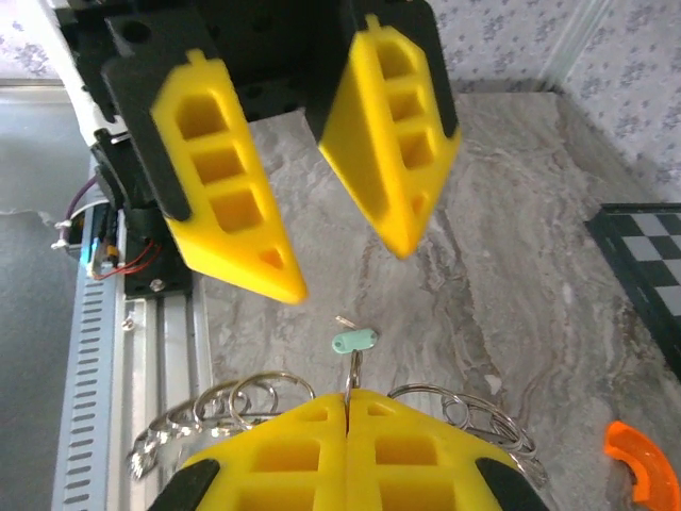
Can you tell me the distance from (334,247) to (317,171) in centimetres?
13.7

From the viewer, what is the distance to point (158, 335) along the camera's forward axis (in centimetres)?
42.8

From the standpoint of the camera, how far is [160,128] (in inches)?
3.72

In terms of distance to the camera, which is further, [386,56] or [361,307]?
[361,307]

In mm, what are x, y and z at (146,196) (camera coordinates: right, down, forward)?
(-188, -57, 398)

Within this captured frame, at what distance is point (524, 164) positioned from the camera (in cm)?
68.2

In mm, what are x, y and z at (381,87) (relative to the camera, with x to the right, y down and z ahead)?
(11, -46, 114)

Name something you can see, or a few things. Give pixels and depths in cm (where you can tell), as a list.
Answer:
- wire keyring [351,373]
- small teal-headed key [353,341]: 45.1 cm

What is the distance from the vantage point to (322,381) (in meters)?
0.425

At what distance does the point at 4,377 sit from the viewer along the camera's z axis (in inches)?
15.09

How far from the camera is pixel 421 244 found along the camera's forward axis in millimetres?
550

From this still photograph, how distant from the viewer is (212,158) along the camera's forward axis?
0.100m

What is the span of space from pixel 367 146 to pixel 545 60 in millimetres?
903

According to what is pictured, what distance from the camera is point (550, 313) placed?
51.6 centimetres

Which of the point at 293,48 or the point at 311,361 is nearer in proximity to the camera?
the point at 293,48

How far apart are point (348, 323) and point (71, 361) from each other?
280 mm

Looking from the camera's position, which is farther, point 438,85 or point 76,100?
point 76,100

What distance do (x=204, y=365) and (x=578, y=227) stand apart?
1.802 feet
